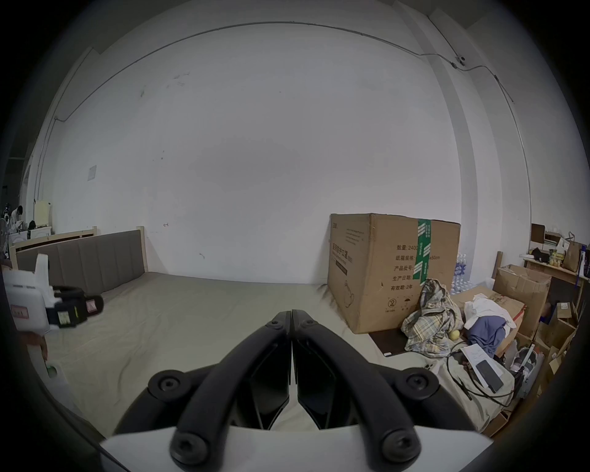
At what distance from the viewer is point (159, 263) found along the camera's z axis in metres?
1.168

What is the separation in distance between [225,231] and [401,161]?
1450 millimetres

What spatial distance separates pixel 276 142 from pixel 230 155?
0.341m

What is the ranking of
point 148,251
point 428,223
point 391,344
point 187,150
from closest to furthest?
1. point 391,344
2. point 428,223
3. point 187,150
4. point 148,251

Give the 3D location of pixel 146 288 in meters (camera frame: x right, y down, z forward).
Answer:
(-0.968, 0.339, 0.834)

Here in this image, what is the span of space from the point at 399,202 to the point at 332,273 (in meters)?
0.767

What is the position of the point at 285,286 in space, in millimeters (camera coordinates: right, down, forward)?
(-65, 336, 1150)

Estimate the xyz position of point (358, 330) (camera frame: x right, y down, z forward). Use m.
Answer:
(0.264, 0.396, 0.637)

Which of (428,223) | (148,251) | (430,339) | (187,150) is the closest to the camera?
(430,339)

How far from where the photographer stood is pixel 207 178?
1.112 metres

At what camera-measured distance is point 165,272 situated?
46.35 inches

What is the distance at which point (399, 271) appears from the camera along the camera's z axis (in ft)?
1.988

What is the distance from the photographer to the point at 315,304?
0.907m

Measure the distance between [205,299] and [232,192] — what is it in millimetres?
718

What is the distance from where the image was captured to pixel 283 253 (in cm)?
120.1

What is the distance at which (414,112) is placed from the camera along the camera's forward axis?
1.083 metres

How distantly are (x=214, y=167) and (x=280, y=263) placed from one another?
0.840 m

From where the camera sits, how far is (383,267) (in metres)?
0.603

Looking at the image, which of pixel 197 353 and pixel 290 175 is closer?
pixel 197 353

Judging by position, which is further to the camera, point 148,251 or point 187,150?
point 148,251

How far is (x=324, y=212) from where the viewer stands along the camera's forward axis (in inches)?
46.36

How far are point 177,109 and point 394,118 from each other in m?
1.859
